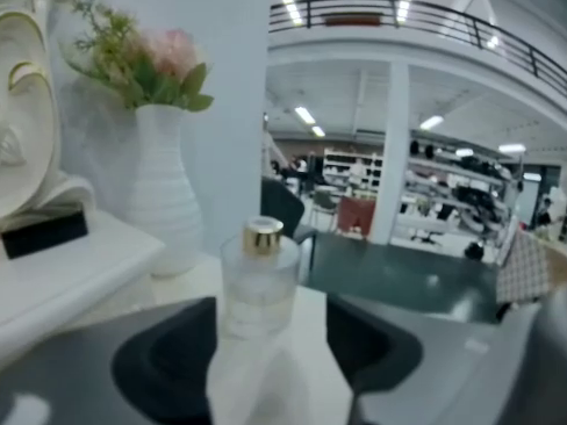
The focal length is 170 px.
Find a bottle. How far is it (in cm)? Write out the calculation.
Location: (259, 259)
Edges: (223, 276), (296, 277)
Size in the image = sqrt((296 - 223)^2 + (277 - 276)^2) = 73 px
Actual size ≈ 5.3 cm
Distance from the camera = focal length * actual size / size in the image = 170 * 5.3 / 73 = 12.3 cm
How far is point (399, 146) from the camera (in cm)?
171.7
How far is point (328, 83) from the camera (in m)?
2.523
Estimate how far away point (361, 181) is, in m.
3.685
